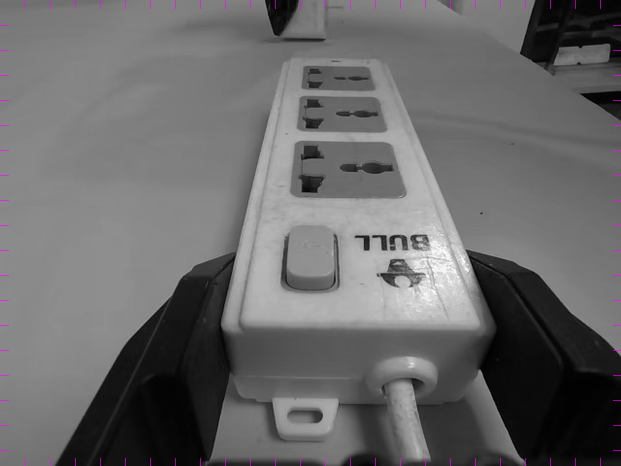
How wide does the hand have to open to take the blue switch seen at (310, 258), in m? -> 0.012 meters
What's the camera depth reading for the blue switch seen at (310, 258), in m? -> 0.084 meters
